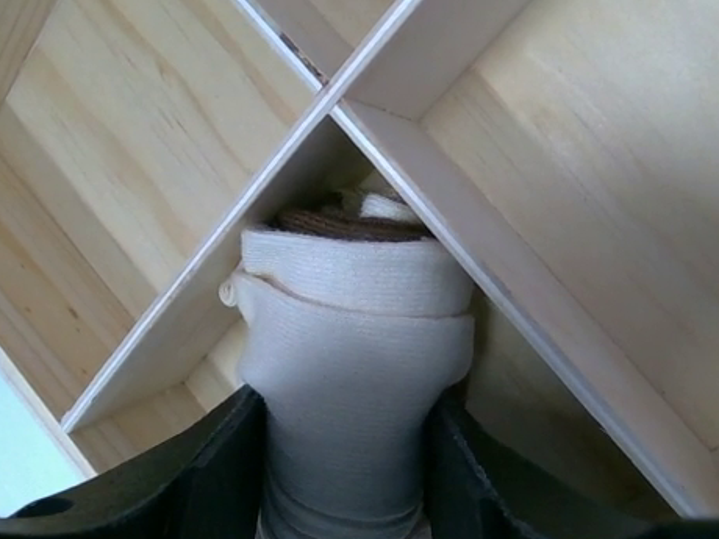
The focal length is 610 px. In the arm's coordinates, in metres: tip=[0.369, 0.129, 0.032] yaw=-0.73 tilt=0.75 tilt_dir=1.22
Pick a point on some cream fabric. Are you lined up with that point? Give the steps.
Cream fabric: pixel (361, 325)
Spot straight below the gripper: (347, 398)
Offset right in the image ≈ 0.010 m
Offset up in the image ≈ 0.022 m
Image right, in the arm's axes = (cos(yaw), sin(yaw)) = (cos(-0.73), sin(-0.73)) = (0.745, -0.667)
Image up, in the arm's axes = (-sin(yaw), cos(yaw)) = (0.667, 0.745)
Move = offset right × image right + offset up × image up = 0.010 × (0.745, -0.667) + 0.022 × (0.667, 0.745) = (0.022, 0.010) m
Target = tip + move = (0.369, 0.129) + (0.022, 0.010) = (0.391, 0.139) m
Length of the move = √(0.022² + 0.010²) = 0.024 m
Lined up (within 0.02 m)? 0.024 ≥ 0.02, so no
